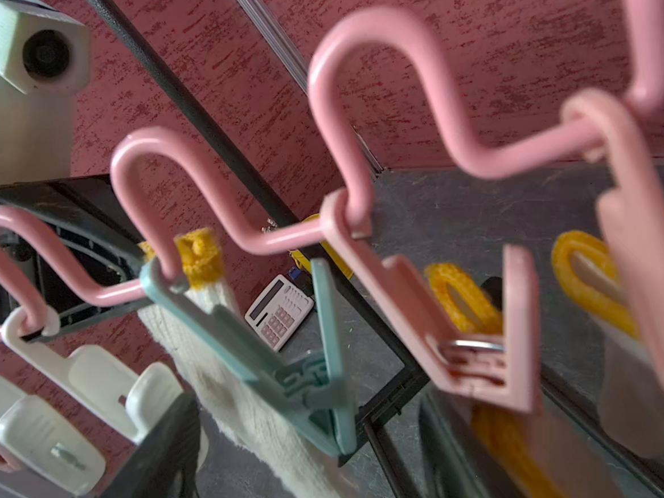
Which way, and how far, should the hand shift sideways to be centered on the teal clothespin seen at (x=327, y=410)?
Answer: Maybe 0.5 cm to the right.
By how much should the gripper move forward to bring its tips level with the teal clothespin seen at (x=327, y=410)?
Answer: Around 0.8 cm forward.
